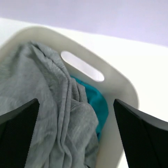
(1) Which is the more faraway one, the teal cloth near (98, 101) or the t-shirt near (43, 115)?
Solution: the teal cloth
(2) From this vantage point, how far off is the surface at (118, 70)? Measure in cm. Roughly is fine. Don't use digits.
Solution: thirty-four centimetres
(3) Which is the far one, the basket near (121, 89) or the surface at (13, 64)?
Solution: the basket near (121, 89)
